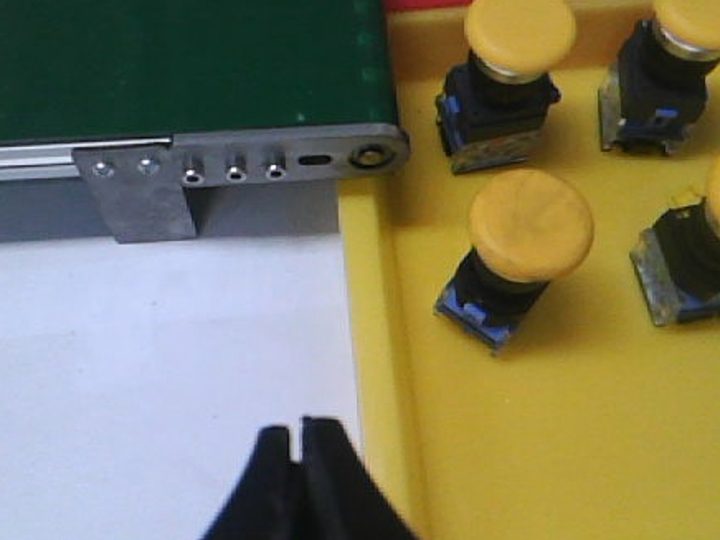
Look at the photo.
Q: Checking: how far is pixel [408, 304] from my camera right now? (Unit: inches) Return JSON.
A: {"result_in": 13}
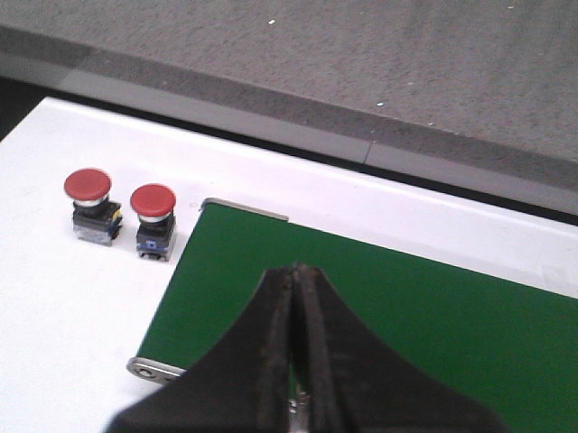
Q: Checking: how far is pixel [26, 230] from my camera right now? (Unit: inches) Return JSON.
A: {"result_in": 17}
